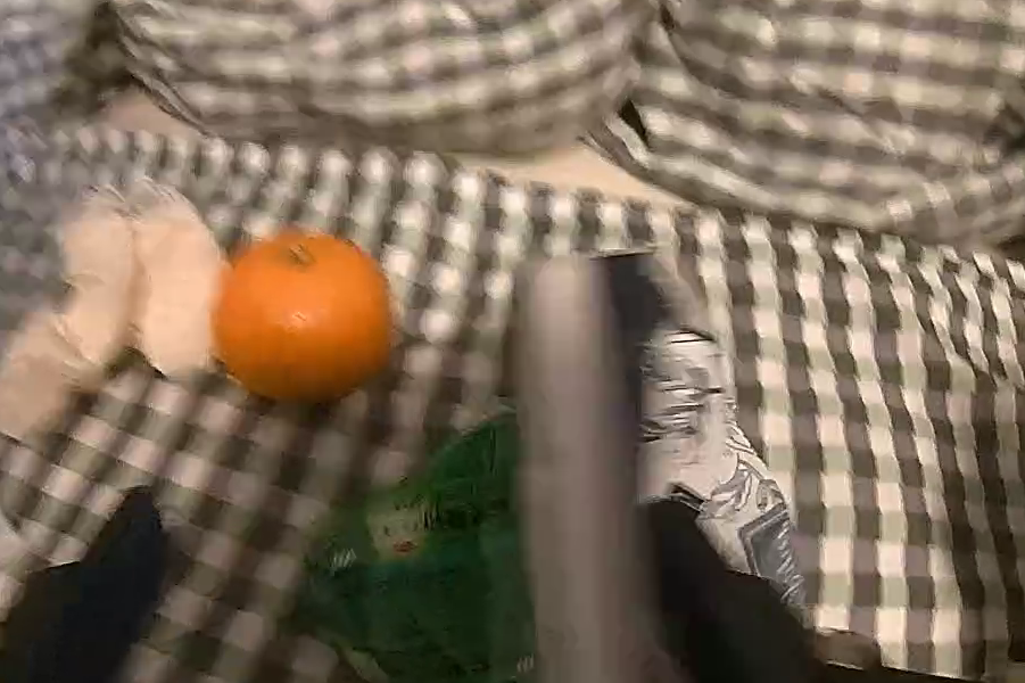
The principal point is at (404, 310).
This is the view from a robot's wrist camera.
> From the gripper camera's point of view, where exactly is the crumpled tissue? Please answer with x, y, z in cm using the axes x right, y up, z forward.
(-8.4, 0.4, 20.7)
